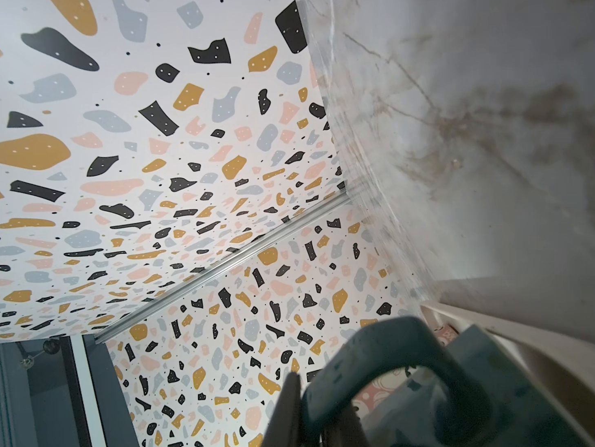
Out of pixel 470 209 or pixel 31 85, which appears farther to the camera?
pixel 31 85

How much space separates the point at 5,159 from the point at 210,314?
660mm

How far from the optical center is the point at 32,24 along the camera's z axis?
0.234 metres

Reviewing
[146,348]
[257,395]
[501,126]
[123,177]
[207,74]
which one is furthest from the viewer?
[146,348]

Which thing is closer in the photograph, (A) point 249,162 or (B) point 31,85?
(B) point 31,85

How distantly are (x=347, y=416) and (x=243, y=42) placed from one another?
1.126 feet

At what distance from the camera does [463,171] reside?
101mm

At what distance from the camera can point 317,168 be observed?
633mm

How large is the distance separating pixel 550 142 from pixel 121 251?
68.3 cm

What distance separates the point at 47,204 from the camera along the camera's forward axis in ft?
1.323

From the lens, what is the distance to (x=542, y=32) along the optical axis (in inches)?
1.97

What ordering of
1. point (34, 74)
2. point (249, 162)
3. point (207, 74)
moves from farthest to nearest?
point (249, 162) > point (207, 74) > point (34, 74)

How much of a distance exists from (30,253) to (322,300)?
62.8cm

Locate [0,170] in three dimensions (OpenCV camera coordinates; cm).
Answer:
(-33.4, -5.5, 33.2)

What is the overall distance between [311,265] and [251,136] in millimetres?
468

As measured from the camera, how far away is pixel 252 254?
0.867 metres

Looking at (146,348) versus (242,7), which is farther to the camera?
(146,348)

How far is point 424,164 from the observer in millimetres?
135

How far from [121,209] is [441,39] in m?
0.519

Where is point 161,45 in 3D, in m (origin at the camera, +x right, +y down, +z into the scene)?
(-0.133, -0.164, 0.283)

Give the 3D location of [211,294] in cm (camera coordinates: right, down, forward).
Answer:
(-27.3, 21.4, 89.7)

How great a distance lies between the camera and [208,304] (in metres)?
0.896

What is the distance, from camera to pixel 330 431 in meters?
0.068
